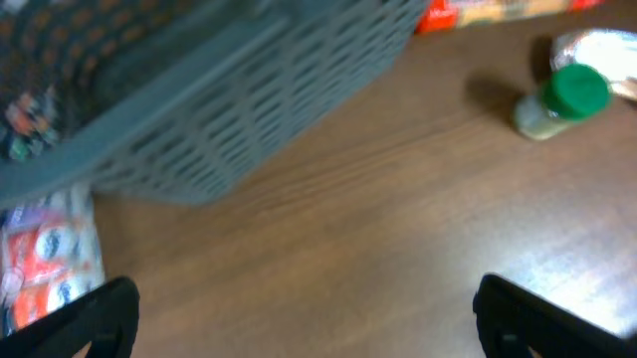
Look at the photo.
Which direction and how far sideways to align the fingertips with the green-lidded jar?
Best guess: 0.288 m right.
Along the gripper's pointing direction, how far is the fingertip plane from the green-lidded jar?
Still 0.298 m.
